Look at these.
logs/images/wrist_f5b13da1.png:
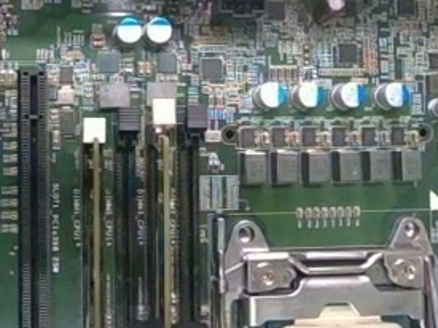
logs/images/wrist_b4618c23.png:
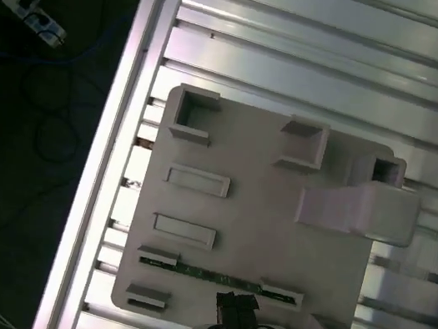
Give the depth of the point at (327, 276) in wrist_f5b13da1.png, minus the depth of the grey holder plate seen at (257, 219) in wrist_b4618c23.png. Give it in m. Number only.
-0.086
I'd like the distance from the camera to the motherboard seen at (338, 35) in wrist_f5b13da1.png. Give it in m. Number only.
0.215
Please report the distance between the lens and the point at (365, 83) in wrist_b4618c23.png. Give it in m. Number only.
0.324
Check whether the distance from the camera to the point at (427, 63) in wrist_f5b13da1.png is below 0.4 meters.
yep
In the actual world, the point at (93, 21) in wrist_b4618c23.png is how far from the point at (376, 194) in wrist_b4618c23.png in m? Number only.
1.245
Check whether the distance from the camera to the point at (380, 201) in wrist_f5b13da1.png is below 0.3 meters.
yep
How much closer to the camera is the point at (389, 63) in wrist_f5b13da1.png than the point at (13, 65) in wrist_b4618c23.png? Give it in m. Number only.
0.924
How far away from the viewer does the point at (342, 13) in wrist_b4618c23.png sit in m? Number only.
0.328
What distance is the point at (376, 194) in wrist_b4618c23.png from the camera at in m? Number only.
0.165
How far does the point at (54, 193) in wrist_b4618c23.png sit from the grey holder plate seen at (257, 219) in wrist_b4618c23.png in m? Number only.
1.009
